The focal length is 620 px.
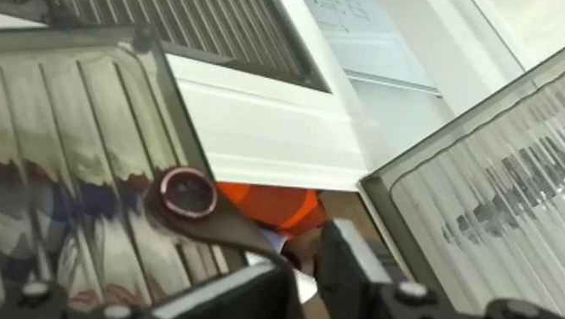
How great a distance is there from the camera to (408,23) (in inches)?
30.65

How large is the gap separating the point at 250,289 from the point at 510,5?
2.580 metres

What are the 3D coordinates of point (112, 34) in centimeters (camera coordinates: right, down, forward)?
(-7.9, -5.8, 28.6)

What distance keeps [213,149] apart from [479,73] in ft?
1.689

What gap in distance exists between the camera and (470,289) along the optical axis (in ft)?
1.101

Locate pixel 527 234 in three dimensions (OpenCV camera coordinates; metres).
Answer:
(0.119, 0.037, 0.330)

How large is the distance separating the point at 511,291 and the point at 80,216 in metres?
0.220

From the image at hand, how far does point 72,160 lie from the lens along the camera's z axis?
8.94 inches

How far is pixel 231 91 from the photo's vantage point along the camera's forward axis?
334 mm

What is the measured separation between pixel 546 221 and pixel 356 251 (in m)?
0.209

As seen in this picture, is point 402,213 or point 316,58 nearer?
point 402,213

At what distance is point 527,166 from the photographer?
0.337m

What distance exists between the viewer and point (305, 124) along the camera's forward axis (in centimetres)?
36.5

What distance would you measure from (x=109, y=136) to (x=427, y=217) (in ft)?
0.615

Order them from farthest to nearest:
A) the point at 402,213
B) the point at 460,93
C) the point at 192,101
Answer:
1. the point at 460,93
2. the point at 402,213
3. the point at 192,101

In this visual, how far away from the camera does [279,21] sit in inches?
16.70

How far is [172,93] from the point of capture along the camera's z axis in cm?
29.3

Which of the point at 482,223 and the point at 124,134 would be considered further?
the point at 482,223

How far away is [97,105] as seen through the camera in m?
0.253

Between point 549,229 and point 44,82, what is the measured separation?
246 mm

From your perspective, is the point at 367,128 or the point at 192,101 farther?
the point at 367,128

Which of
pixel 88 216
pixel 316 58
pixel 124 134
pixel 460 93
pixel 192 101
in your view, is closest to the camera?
pixel 88 216

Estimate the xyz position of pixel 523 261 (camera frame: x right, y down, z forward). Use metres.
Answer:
(0.116, 0.051, 0.328)
